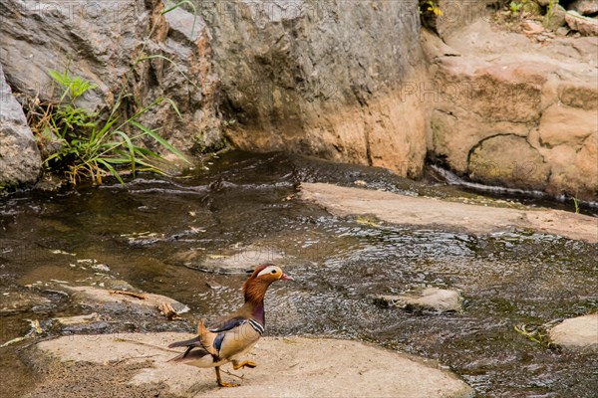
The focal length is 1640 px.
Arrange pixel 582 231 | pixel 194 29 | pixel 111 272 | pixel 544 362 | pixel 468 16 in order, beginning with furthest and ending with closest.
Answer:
pixel 468 16 > pixel 194 29 > pixel 582 231 > pixel 111 272 > pixel 544 362

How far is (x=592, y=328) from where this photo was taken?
8547mm

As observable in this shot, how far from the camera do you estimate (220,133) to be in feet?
50.6

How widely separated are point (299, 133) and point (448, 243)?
14.4 feet

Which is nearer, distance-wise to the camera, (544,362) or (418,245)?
(544,362)

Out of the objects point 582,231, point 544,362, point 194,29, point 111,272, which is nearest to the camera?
point 544,362

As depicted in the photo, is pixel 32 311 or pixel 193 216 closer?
pixel 32 311

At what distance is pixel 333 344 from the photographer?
820 centimetres

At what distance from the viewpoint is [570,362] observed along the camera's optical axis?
8.10 metres

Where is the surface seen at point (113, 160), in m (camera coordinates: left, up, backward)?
(1.49, 0.31, -13.12)

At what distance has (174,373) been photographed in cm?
730

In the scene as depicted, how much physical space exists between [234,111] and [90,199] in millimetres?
3361

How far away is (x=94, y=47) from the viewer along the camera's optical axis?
44.0 feet

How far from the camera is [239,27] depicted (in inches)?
593

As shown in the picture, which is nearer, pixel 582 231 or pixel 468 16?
pixel 582 231

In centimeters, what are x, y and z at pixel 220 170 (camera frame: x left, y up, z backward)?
(68, 25, -1436)

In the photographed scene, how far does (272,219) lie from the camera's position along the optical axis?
475 inches

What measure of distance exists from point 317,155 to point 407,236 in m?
4.28

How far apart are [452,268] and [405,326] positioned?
179cm

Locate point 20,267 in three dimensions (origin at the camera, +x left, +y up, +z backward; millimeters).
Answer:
(1679, -412, -9891)

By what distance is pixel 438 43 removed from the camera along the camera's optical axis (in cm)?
1789

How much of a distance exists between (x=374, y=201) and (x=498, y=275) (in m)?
2.57

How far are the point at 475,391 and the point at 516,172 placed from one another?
942 cm
